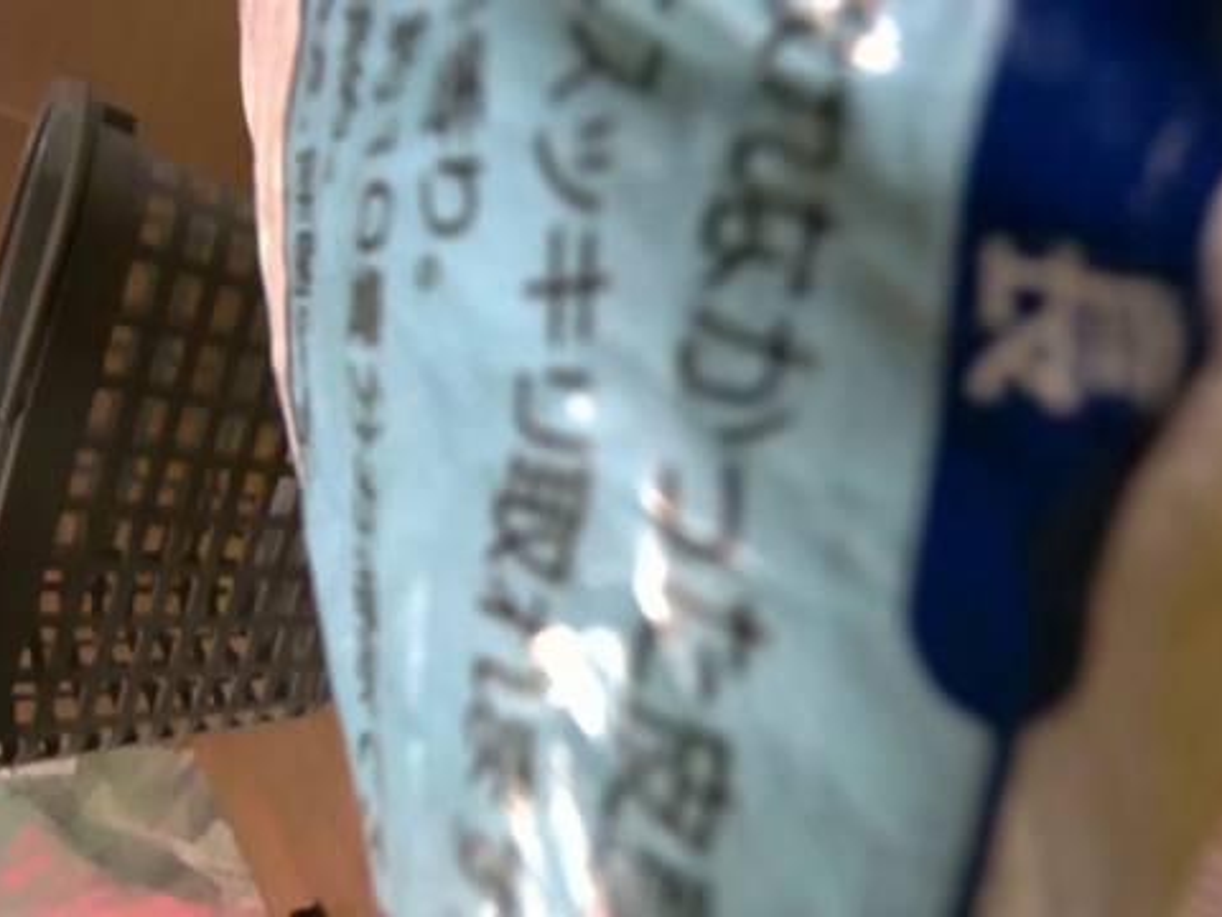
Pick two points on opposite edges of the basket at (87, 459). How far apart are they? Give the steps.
Physical span ≈ 39.5 cm
Edges: (23, 159), (111, 744)
Span in pixels = √((111 − 23)² + (744 − 159)²) = 592 px
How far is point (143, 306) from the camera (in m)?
0.439
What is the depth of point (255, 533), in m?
0.523
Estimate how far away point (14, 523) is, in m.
0.425
